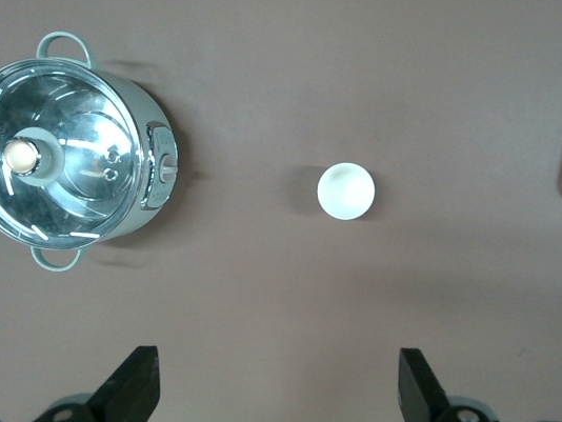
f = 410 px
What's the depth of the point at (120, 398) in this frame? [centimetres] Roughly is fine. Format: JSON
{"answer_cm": 12}
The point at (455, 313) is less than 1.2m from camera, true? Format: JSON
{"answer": true}
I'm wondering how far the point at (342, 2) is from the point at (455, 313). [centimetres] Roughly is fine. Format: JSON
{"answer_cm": 51}
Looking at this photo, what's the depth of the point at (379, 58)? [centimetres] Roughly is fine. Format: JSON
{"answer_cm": 60}
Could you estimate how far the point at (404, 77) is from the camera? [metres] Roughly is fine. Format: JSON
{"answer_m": 0.60}
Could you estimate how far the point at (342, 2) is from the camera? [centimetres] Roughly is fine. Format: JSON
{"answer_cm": 60}
